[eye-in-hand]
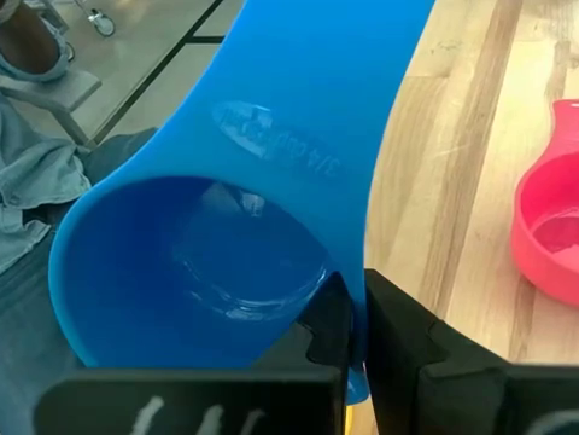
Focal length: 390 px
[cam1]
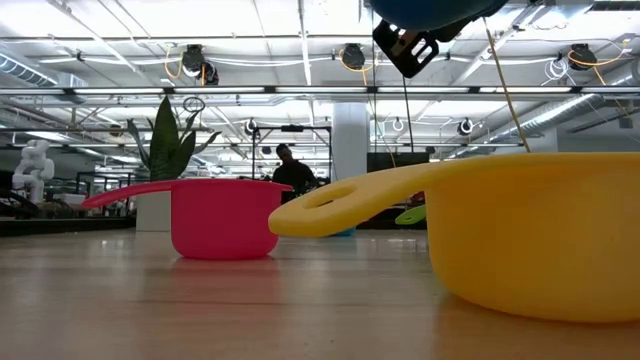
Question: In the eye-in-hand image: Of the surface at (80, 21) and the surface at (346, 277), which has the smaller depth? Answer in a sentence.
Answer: Of the surface at (80, 21) and the surface at (346, 277), the shallower in depth is the surface at (346, 277).

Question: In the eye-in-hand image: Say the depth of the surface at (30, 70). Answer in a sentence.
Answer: The distance between the lens and the surface at (30, 70) is 28.9 in.

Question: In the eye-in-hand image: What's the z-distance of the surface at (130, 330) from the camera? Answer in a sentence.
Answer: From the look of it, the surface at (130, 330) is 4.9 in from the camera.

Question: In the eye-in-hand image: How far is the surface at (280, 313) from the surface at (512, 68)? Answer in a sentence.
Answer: The Euclidean distance from the surface at (280, 313) to the surface at (512, 68) measures 13.0 in.

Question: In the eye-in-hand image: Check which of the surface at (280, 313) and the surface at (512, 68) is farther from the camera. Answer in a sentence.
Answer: Of the surface at (280, 313) and the surface at (512, 68), the camera is farther from the surface at (512, 68).

